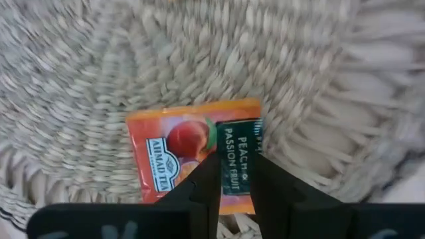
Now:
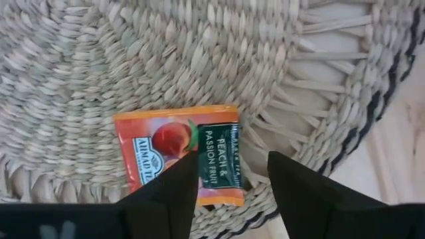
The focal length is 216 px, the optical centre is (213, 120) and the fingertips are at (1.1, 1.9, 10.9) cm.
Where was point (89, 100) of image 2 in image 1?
[114, 104]
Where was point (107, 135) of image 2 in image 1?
[129, 142]
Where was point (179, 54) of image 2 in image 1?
[212, 59]
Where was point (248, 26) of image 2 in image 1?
[289, 31]
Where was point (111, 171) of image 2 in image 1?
[130, 181]
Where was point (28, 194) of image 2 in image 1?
[43, 199]
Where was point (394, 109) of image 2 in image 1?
out of view
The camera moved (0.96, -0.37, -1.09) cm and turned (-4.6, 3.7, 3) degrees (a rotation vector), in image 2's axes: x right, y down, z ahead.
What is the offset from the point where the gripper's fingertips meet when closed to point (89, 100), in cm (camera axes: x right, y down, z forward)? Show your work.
In image 1: (114, 104)
Lens distortion: small
Corrected for the turn = (114, 104) rotated by (4.6, -3.7, -3) degrees = (94, 91)
Shift in y = 91 - 100 = -9 px, too small to triangulate
Estimated depth ~ 13.3 cm
Right of the camera = (x - centre x) * depth / focal length = (89 - 213) * 13.3 / 216 = -7.6 cm
Down from the camera = (y - centre y) * depth / focal length = (100 - 120) * 13.3 / 216 = -1.2 cm
From the fingertips = (right, down, depth) - fingertips = (-7.6, -1.2, 13.3) - (1.1, 1.9, 10.9) = (-8.7, -3.1, 2.4) cm
If I closed now, would that point be between the fingertips? no
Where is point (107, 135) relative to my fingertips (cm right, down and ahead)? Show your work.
In image 1: (129, 142)
Lens distortion: small
Corrected for the turn = (129, 142) rotated by (4.6, -3.7, -3) degrees = (114, 130)
Shift in x = 114 - 107 = 7 px, too small to triangulate
Estimated depth ~ 13.7 cm
Right of the camera = (x - centre x) * depth / focal length = (107 - 213) * 13.7 / 216 = -6.7 cm
Down from the camera = (y - centre y) * depth / focal length = (135 - 120) * 13.7 / 216 = 1.0 cm
From the fingertips = (right, down, depth) - fingertips = (-6.7, 1.0, 13.7) - (1.1, 1.9, 10.9) = (-7.8, -0.9, 2.8) cm
If I closed now, would that point be between the fingertips? no
